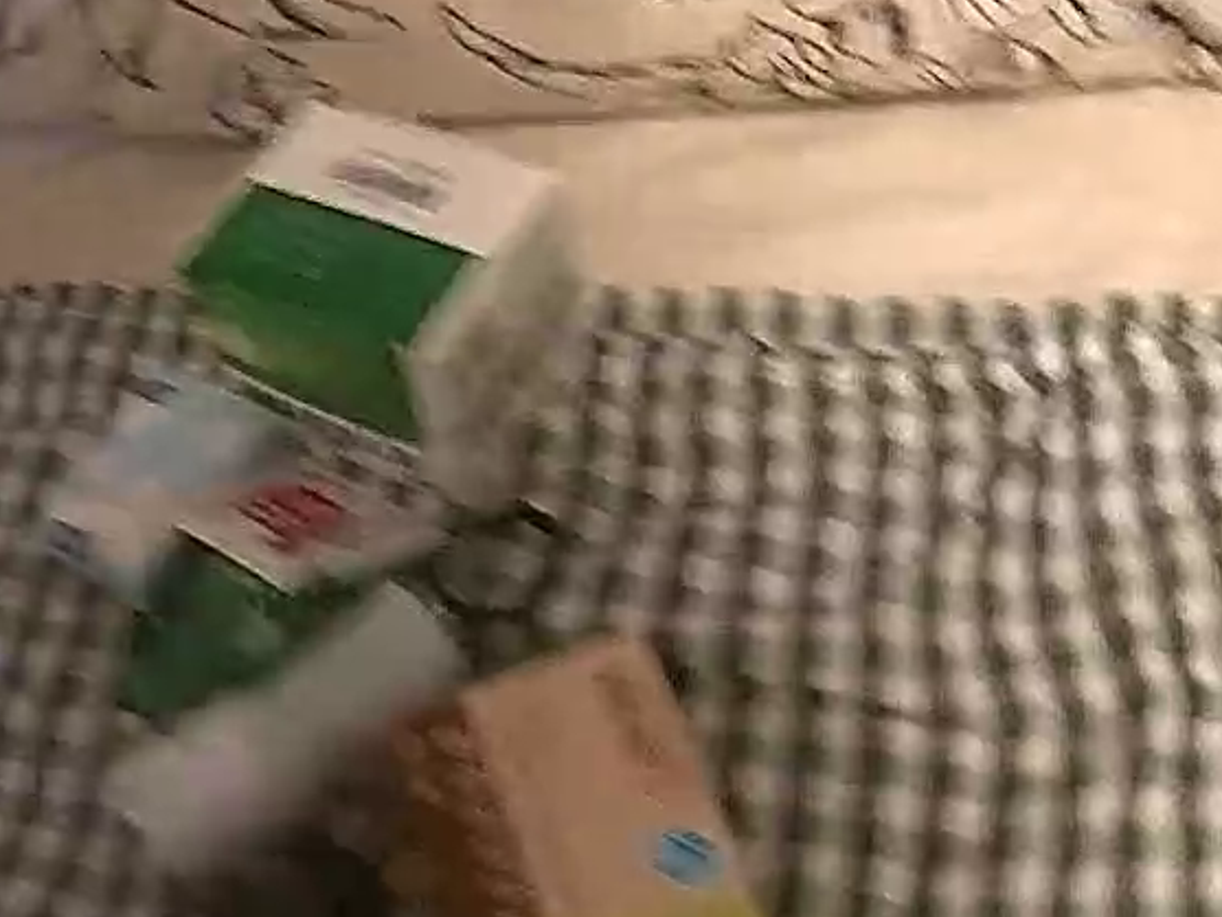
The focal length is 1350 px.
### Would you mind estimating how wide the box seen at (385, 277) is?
10.5 cm.

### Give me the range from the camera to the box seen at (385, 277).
35.9 cm.

